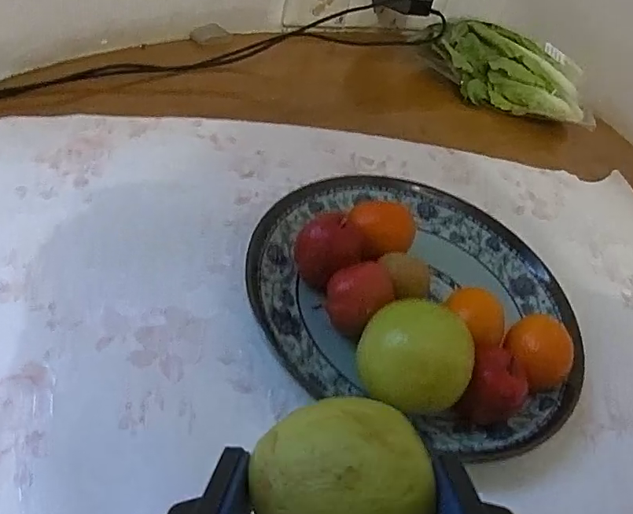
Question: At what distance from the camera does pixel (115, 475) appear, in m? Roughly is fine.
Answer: about 0.15 meters

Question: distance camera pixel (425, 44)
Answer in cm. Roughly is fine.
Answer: about 50 centimeters

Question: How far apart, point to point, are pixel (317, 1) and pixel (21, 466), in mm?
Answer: about 545 millimeters

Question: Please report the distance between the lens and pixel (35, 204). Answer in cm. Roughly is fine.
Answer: about 24 centimeters

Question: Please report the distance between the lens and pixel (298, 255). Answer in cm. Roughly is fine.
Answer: about 22 centimeters

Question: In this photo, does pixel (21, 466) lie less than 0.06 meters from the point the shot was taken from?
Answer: no

